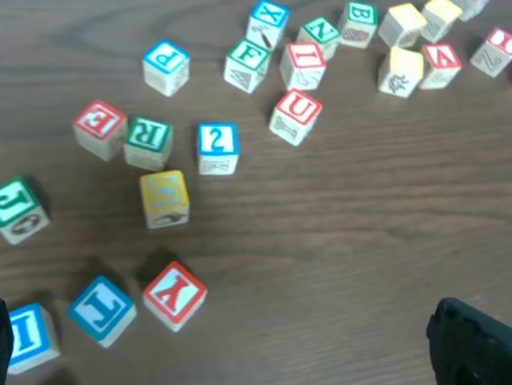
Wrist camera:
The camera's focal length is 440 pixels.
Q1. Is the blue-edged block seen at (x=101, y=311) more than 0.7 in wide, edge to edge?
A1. yes

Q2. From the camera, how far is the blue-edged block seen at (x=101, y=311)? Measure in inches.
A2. ~10.5 in

